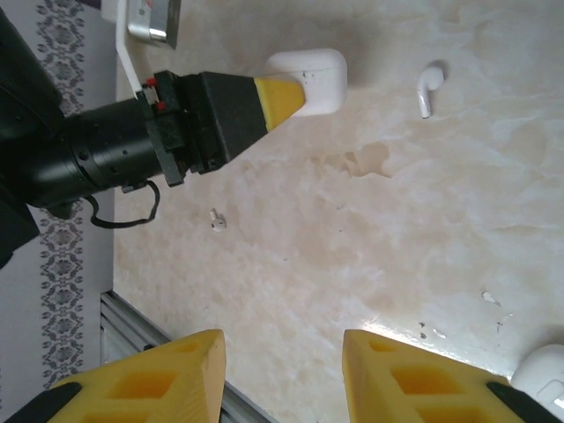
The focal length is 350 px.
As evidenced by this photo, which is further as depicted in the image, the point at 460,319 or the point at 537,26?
the point at 460,319

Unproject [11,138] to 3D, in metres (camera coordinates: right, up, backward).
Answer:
(-0.159, 0.045, -0.201)

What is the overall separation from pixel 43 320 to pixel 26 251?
0.455 ft

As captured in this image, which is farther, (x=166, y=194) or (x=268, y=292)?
(x=166, y=194)

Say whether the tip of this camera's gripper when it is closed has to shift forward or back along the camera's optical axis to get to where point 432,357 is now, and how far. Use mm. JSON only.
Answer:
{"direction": "back", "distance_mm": 21}

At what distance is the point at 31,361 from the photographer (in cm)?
64.5

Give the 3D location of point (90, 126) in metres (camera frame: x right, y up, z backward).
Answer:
(-0.123, 0.057, -0.221)

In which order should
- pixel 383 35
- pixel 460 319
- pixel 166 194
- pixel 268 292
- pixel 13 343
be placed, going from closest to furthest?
1. pixel 460 319
2. pixel 383 35
3. pixel 268 292
4. pixel 166 194
5. pixel 13 343

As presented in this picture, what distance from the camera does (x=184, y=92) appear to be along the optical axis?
21.4cm

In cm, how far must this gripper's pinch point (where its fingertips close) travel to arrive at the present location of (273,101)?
17.2

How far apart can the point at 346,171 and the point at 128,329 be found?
532mm

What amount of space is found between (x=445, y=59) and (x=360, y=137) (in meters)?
0.079

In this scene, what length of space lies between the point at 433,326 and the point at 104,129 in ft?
0.857

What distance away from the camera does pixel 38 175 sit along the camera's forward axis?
22.1 cm

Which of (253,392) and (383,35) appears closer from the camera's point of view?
(383,35)

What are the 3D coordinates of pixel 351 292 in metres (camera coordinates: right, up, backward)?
(0.058, -0.065, -0.294)

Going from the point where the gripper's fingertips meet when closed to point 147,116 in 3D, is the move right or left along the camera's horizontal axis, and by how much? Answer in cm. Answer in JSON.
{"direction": "left", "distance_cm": 7.9}

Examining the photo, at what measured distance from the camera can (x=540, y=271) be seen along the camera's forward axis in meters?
0.202

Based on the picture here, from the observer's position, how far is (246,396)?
0.398 metres

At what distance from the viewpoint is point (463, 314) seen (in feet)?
0.763

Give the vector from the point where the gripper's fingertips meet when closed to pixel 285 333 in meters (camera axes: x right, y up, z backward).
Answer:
(0.003, -0.084, -0.257)

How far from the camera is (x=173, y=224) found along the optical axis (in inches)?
19.52

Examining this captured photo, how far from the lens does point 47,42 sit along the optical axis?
1.917ft

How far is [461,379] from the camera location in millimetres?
64

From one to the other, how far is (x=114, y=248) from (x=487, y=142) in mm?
638

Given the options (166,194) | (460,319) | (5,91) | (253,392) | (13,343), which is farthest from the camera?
(13,343)

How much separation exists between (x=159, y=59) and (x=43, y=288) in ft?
1.551
